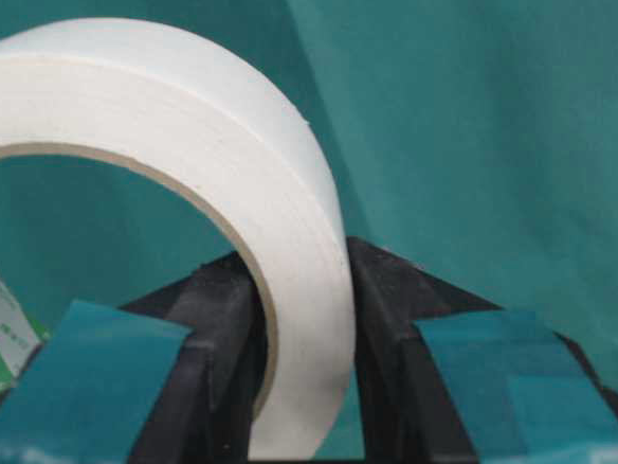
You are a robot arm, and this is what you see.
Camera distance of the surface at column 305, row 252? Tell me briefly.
The surface at column 305, row 252 has a depth from the camera of 0.123 meters.

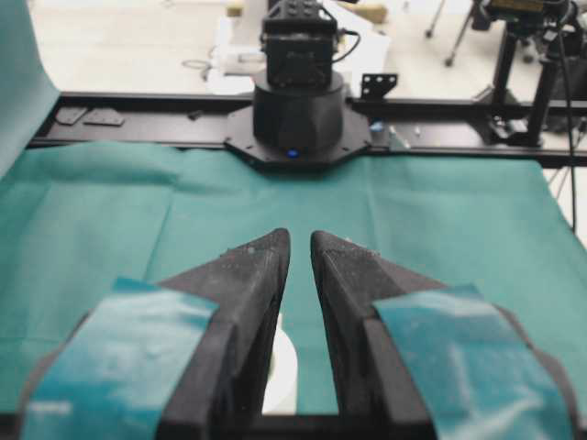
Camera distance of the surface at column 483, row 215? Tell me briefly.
The surface at column 483, row 215 has a depth from the camera of 0.676 meters.

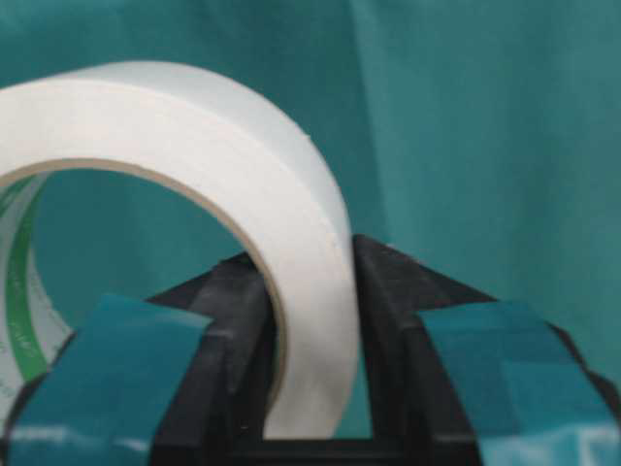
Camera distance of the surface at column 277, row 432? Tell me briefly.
The surface at column 277, row 432 has a depth from the camera of 0.142 meters.

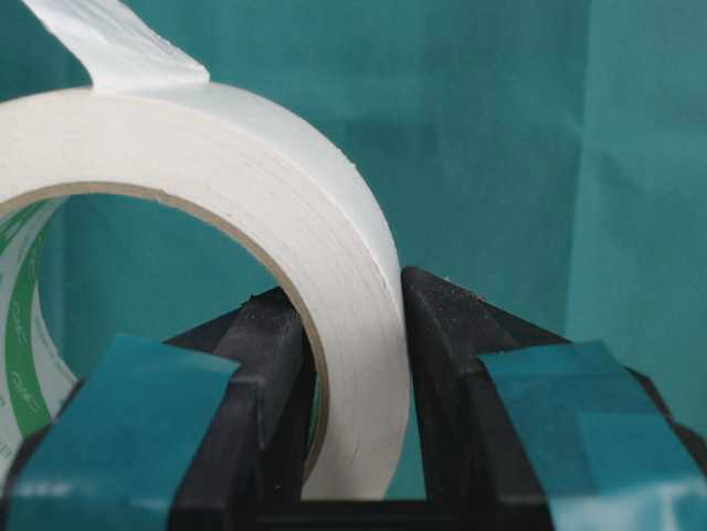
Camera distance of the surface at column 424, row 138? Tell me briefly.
The surface at column 424, row 138 has a depth from the camera of 0.326 meters.

